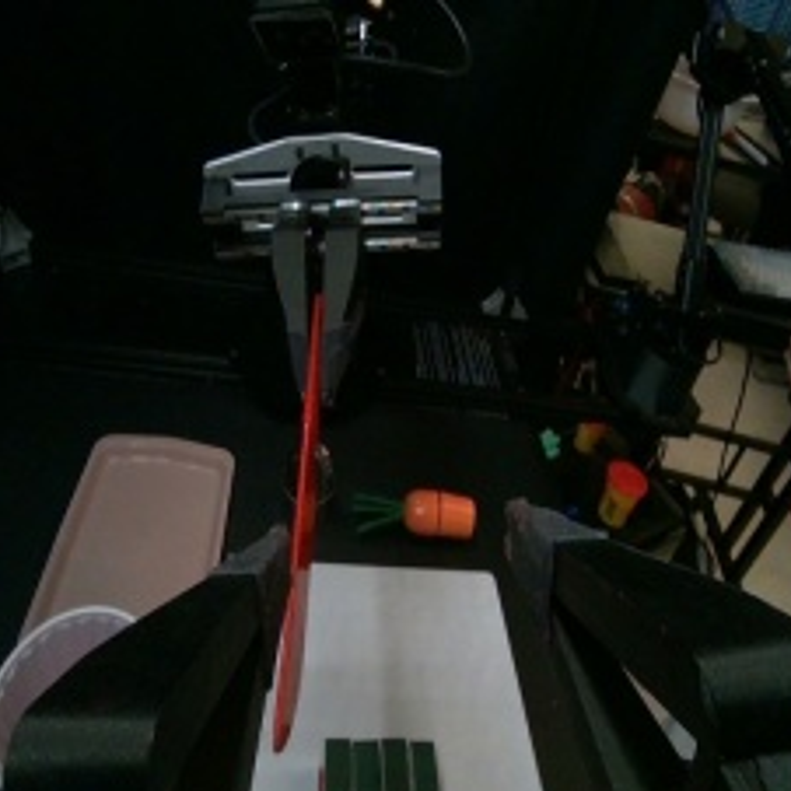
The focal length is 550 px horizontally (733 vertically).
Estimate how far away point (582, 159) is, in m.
0.711
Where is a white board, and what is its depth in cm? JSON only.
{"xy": [428, 649], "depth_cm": 51.5}
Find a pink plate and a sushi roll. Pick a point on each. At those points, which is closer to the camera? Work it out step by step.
Pink plate: at (138, 547), depth ≈ 50.9 cm
Sushi roll: at (379, 778), depth ≈ 40.0 cm
Compare the depths: 40.0 < 50.9
Answer: sushi roll
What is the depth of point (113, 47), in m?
0.604
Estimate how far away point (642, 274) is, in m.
0.887
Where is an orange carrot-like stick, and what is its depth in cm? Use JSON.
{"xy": [428, 512], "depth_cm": 57.0}
